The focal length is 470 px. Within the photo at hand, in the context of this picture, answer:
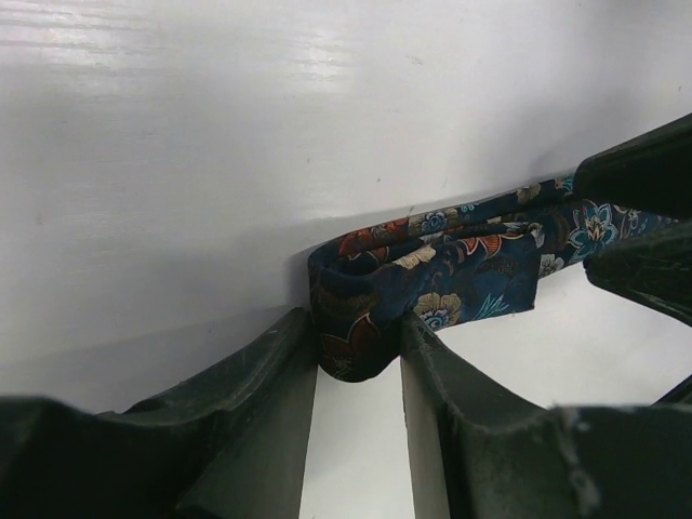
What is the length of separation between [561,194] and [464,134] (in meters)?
0.064

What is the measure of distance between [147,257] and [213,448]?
0.076m

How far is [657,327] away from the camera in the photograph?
34.0 centimetres

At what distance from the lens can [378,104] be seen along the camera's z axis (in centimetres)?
15.0

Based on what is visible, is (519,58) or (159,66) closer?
(159,66)

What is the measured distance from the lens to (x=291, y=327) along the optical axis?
0.407ft

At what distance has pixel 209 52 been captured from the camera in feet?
0.386

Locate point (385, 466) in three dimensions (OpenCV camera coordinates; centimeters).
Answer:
(1.7, 8.7, 19.5)

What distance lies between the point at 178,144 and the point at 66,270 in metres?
0.040

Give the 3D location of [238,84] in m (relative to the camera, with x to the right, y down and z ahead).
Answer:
(-0.028, -0.045, 0.124)

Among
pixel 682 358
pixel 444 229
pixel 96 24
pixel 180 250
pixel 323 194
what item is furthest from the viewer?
pixel 682 358

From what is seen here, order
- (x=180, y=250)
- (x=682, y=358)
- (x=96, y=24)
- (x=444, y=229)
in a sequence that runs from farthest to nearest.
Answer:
(x=682, y=358)
(x=444, y=229)
(x=180, y=250)
(x=96, y=24)

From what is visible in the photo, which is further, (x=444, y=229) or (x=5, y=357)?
(x=444, y=229)

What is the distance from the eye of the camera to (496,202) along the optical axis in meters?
0.187

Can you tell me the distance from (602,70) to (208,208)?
0.647 ft

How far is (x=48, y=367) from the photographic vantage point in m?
0.115

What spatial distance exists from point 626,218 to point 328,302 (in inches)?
6.76

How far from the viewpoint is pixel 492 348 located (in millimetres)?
219

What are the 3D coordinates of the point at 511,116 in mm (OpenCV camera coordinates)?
(67, -58, 187)

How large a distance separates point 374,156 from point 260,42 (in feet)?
0.162

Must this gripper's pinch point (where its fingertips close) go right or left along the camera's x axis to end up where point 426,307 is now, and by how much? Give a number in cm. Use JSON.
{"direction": "right", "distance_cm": 2.2}

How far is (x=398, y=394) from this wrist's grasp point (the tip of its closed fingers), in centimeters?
5.7

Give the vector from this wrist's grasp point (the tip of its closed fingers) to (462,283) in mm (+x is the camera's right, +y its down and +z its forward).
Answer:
(35, -10, 4)

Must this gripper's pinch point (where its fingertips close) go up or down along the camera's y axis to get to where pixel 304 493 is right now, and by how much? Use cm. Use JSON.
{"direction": "down", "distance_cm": 6.8}

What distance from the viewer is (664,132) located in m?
0.162

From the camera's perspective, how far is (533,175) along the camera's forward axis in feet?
0.673
